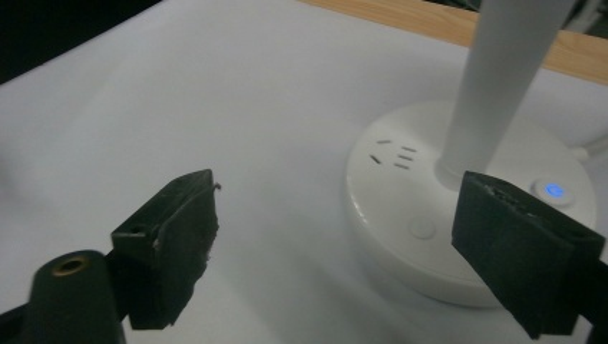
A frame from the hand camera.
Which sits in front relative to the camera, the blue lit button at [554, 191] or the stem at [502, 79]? The stem
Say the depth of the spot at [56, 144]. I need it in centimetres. 26.3 centimetres
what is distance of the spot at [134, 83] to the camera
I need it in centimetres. 30.3 centimetres
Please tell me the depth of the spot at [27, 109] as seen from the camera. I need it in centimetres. 30.0 centimetres
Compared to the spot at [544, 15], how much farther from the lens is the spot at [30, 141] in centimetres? 18.3 centimetres
